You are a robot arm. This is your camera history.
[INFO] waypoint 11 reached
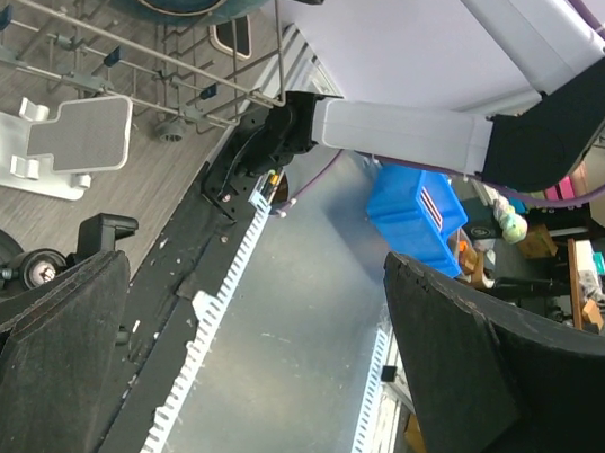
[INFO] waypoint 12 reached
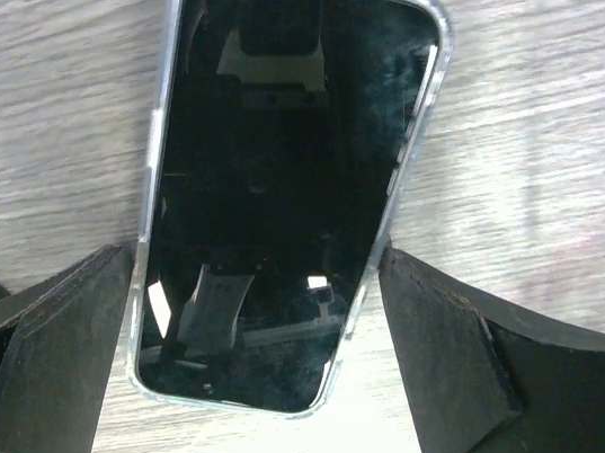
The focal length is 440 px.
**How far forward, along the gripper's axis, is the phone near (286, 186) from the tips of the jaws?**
0.8 centimetres

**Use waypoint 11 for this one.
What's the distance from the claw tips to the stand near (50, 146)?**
28.2 centimetres

